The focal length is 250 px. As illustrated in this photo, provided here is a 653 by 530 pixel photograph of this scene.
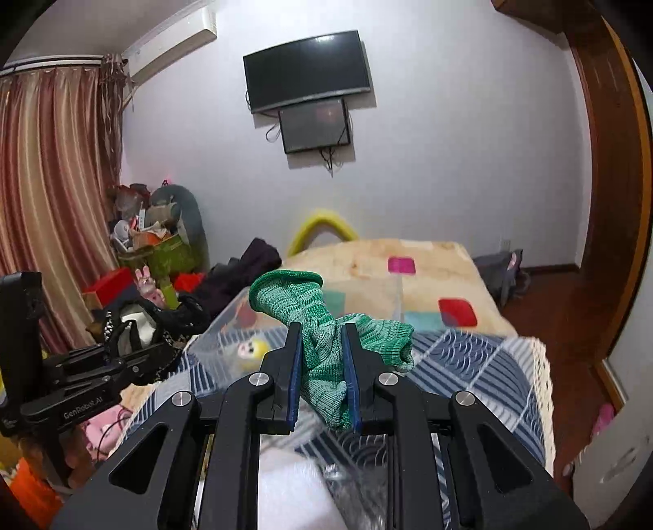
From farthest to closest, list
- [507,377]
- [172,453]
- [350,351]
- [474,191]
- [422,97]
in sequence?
[474,191]
[422,97]
[507,377]
[350,351]
[172,453]

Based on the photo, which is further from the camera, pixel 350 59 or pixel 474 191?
pixel 474 191

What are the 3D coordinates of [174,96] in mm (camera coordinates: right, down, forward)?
(-1091, -1317, 1315)

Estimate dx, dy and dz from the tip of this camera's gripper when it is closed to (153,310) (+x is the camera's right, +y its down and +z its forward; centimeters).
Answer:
(-14.5, -0.3, 5.5)

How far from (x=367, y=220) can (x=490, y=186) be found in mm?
862

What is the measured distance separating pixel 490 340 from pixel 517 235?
1.654 metres

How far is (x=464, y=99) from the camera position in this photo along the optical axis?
3.474 feet

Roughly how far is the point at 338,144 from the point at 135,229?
1520mm

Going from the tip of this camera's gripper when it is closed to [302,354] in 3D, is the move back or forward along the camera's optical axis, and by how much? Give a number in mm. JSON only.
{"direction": "back", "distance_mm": 25}

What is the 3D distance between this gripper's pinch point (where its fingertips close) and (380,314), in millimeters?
243

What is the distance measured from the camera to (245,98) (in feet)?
4.226

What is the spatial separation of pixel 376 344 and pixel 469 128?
1.611m

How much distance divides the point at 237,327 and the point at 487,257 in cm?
160.3

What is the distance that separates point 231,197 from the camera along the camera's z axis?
1614 mm

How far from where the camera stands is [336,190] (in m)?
1.486

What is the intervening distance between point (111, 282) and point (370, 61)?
6.008 ft

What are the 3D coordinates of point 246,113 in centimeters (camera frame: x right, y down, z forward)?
(-46.4, -100.8, 133.8)

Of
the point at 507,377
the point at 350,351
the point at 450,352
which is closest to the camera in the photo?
the point at 350,351

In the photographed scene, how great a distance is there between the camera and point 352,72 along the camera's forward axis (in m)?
1.080

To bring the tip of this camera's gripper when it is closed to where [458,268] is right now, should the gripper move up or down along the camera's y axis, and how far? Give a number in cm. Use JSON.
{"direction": "up", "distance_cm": 4.3}

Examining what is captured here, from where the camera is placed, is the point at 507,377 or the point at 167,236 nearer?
the point at 507,377

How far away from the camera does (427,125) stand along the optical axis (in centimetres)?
119.8

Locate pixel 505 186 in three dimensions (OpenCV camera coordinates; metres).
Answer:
(1.207, -0.547, 1.241)

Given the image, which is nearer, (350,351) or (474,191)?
(350,351)

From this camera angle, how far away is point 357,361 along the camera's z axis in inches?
3.47

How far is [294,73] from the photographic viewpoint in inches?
44.35

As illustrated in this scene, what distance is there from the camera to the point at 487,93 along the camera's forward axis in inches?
39.23
